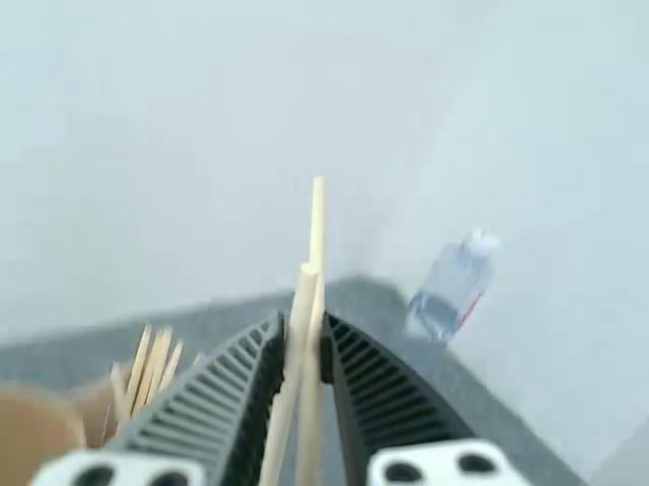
I need to know which of the spot at pixel (451, 174) and the spot at pixel (579, 323) is farther from the camera. Answer in a sentence.
=> The spot at pixel (451, 174) is further away.
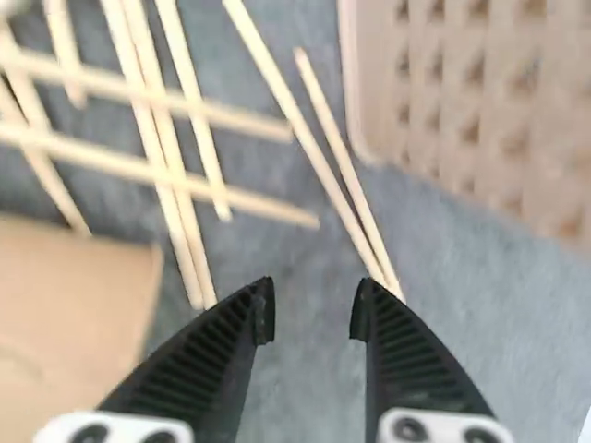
I need to know which of the spot at pixel (347, 14) and the spot at pixel (323, 197) is farther from the camera. Answer in a sentence.
=> The spot at pixel (323, 197) is further away.
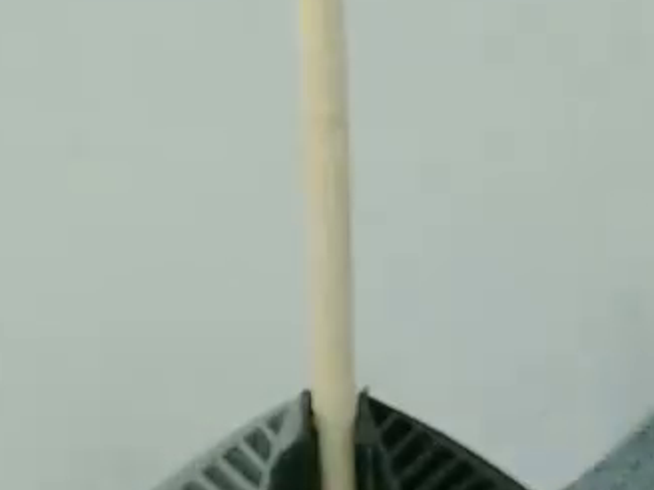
I need to know which of the spot at pixel (637, 245) and the spot at pixel (34, 463) is farther from the camera. Answer in a sentence.
=> The spot at pixel (637, 245) is further away.
